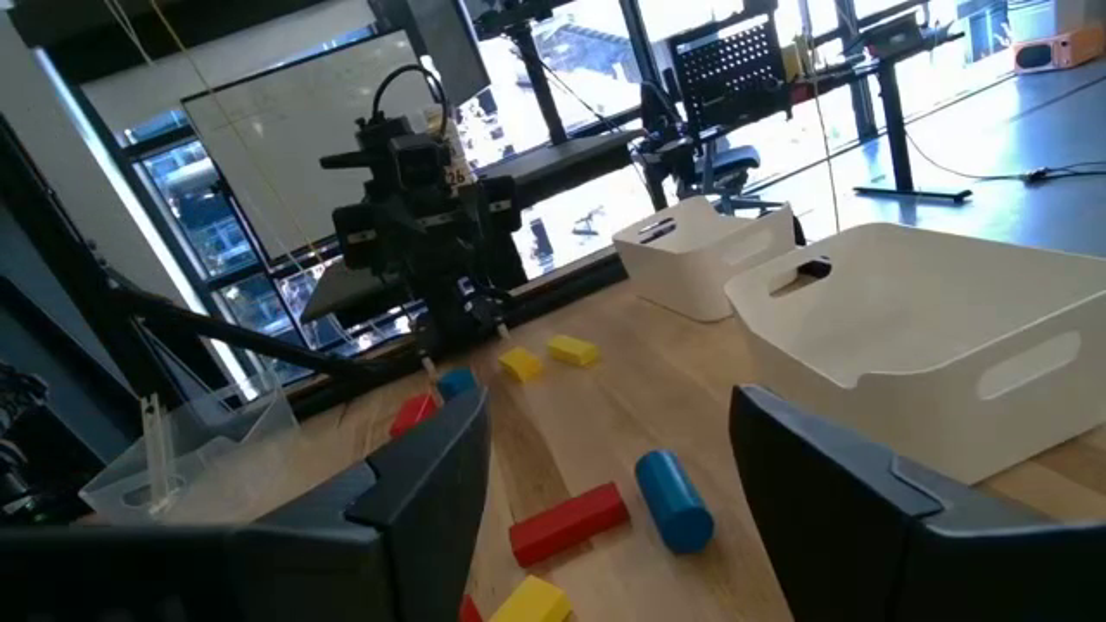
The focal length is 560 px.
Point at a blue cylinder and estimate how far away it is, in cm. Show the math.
Position in the image: (681, 517)
Edge pixels: (649, 453), (698, 550)
Apparent span = sqrt((698 - 649)**2 + (550 - 453)**2) = 109 px
Physical span ~ 6.5 cm
Depth = focal length * physical span / apparent span = 560 * 6.5 / 109 = 33.4 cm
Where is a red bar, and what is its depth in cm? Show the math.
Position in the image: (555, 529)
Edge pixels: (513, 549), (620, 500)
Apparent span = sqrt((620 - 513)**2 + (549 - 500)**2) = 118 px
Physical span ~ 7.3 cm
Depth = focal length * physical span / apparent span = 560 * 7.3 / 118 = 34.6 cm
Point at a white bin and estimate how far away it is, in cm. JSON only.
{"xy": [935, 346], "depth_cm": 40.1}
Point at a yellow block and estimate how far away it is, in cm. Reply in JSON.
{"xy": [571, 348], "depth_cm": 60.5}
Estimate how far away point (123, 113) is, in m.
2.86
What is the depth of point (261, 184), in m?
2.87
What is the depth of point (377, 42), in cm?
290.4
